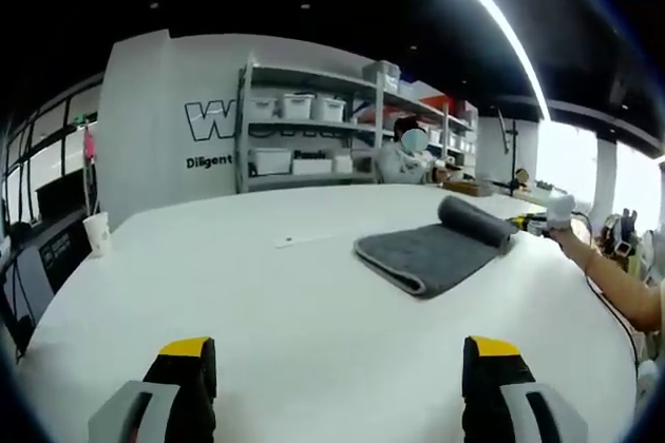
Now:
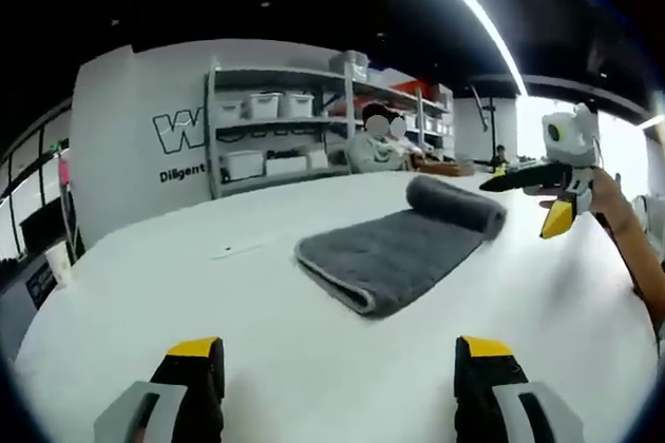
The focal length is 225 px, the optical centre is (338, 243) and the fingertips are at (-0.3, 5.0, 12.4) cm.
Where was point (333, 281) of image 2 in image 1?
[390, 271]
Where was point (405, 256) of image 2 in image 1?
[441, 260]
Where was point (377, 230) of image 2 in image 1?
[417, 238]
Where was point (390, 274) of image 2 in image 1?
[431, 270]
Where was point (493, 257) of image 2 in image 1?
[503, 270]
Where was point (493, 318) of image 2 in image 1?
[500, 322]
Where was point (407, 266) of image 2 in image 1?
[443, 267]
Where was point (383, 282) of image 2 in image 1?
[428, 275]
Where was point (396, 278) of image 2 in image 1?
[435, 274]
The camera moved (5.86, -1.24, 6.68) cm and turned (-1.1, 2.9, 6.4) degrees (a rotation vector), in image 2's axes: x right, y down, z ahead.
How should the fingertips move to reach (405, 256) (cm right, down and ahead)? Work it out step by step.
In image 1: (441, 260)
Lens distortion: too large to triangulate
Depth: about 23.7 cm
Right of the camera: about 7.4 cm
Down from the camera: about 1.5 cm
Offset = (right, down, depth) - fingertips = (7.4, 1.5, 23.7) - (-0.3, 5.0, 12.4) = (7.7, -3.5, 11.3) cm
If I closed now, would that point be between the fingertips? no
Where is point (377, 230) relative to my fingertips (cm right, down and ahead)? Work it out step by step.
In image 1: (417, 238)
Lens distortion: too large to triangulate
Depth: about 31.4 cm
Right of the camera = (x - centre x) * depth / focal length = (377 - 338) * 31.4 / 225 = 5.4 cm
Down from the camera = (y - centre y) * depth / focal length = (230 - 243) * 31.4 / 225 = -1.8 cm
Offset = (right, down, depth) - fingertips = (5.4, -1.8, 31.4) - (-0.3, 5.0, 12.4) = (5.7, -6.8, 19.0) cm
If I closed now, would that point be between the fingertips? no
